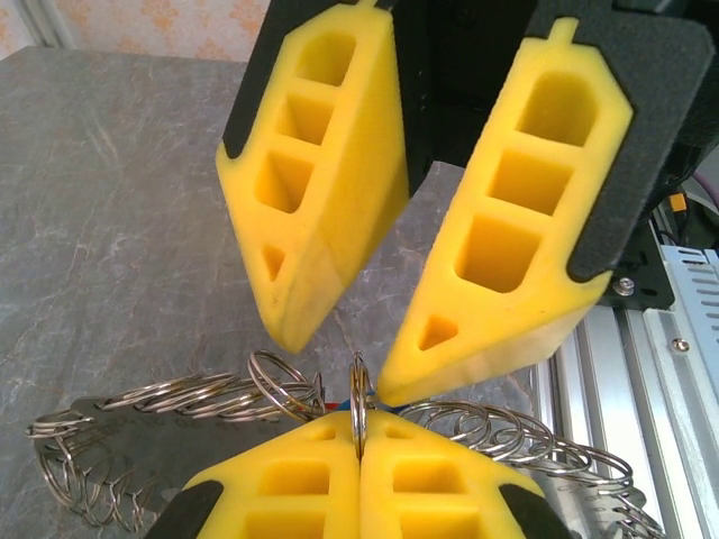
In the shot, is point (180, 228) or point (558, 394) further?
point (180, 228)

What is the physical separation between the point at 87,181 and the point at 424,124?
42.0 cm

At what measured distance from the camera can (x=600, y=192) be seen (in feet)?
0.21

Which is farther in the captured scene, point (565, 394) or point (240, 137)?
point (565, 394)

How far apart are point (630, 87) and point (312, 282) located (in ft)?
0.20

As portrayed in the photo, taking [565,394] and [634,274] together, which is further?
[634,274]

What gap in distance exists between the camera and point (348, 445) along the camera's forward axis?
76mm

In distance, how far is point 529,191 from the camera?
0.07m

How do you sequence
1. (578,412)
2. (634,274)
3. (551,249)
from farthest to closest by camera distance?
(634,274) → (578,412) → (551,249)

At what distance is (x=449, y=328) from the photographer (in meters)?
0.07

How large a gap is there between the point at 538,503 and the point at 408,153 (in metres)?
0.08

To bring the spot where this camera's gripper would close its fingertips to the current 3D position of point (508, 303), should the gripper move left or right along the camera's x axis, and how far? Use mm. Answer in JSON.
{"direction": "right", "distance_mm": 22}

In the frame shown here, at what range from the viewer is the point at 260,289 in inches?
3.14

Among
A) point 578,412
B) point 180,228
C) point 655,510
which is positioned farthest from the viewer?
point 180,228

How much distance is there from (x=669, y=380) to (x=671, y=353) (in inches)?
0.92

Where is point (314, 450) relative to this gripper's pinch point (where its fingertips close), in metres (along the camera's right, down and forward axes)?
(-0.008, -0.005, -0.020)

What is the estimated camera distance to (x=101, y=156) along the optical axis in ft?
1.49

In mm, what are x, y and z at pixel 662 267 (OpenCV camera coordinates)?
(233, -2, 331)

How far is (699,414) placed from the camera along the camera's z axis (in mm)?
263

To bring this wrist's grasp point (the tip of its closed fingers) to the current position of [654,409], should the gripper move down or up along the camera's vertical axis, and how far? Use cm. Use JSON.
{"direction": "down", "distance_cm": 5.0}

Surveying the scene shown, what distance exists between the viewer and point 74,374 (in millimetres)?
288

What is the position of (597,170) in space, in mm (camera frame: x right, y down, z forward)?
(35, -15, 64)

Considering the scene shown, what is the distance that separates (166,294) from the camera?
0.33 m

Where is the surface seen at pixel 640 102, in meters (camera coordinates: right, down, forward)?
(0.041, -0.024, 0.063)

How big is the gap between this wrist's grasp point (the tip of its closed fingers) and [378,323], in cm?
21.8

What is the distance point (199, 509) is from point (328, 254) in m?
0.05

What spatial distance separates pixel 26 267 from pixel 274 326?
1.215ft
